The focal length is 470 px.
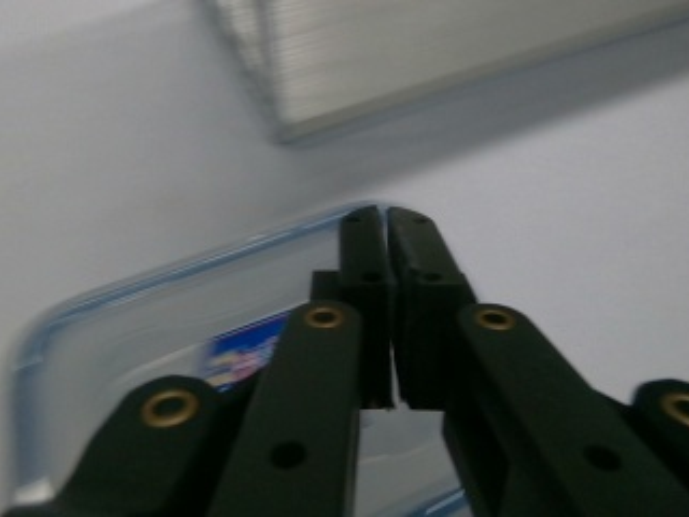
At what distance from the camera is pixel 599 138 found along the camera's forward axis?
0.240 m

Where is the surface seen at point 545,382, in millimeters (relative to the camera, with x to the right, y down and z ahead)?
(27, 17, 62)

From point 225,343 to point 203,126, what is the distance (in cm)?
11.7

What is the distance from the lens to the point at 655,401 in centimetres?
6.0

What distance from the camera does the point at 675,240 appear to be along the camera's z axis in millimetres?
208

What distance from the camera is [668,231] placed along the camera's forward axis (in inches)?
8.28

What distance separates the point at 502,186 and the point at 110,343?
0.595ft

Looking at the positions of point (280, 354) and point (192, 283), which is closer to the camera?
point (280, 354)

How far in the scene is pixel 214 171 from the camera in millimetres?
220

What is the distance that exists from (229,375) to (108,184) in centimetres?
11.0

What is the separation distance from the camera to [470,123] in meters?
0.242

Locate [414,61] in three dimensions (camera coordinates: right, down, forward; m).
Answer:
(0.037, -0.104, 0.246)

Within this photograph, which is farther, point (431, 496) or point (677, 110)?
point (677, 110)

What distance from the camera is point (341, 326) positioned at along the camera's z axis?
3.00 inches

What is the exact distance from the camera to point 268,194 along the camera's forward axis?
0.214 metres

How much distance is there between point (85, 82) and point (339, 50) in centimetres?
13.5

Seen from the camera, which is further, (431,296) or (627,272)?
(627,272)

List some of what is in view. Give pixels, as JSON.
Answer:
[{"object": "clear lid", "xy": [143, 345]}]
